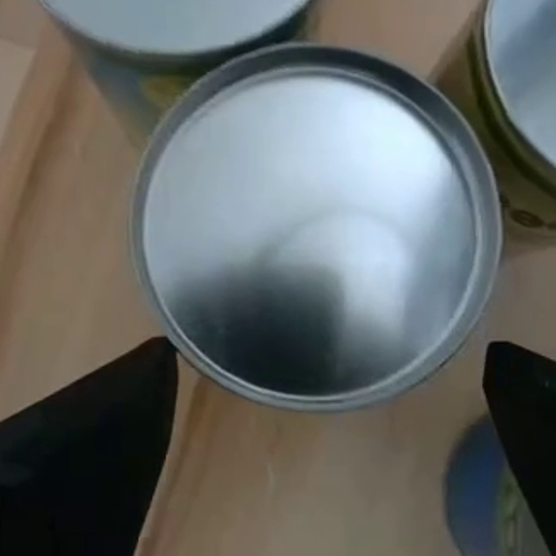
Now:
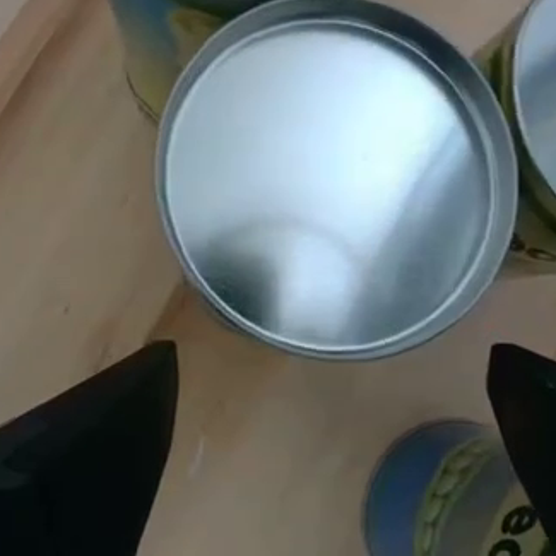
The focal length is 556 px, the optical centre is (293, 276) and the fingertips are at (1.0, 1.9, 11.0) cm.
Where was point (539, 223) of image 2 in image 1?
[549, 198]
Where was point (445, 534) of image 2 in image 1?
[523, 530]
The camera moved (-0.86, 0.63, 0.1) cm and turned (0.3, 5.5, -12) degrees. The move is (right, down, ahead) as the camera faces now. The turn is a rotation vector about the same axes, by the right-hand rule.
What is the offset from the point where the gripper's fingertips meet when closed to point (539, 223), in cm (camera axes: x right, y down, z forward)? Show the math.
Match in image 1: (549, 198)
Lens distortion: small
Without the rotation = (549, 198) rotated by (-0.3, -5.5, 12) degrees = (497, 251)
Disparity in x = 497 - 539 = -42 px
Pixels from centre = 497 - 293 = 204 px
Depth = (focal length * move right - pixels from centre * move ahead) / disparity = (556 * (-0.86) - 204 * 0.1) / (-42) = (-478.16 - 20.4) / (-42) = -498.56 / (-42) = 11.9 cm
Right of the camera = (x - centre x) * depth / focal length = (539 - 293) * 11.9 / 556 = 5.3 cm
Down from the camera = (y - centre y) * depth / focal length = (223 - 276) * 11.9 / 556 = -1.1 cm
From the fingertips = (right, down, depth) - fingertips = (5.3, -1.1, 11.9) - (1.0, 1.9, 11.0) = (4.3, -3.0, 0.9) cm
Between the fingers? no
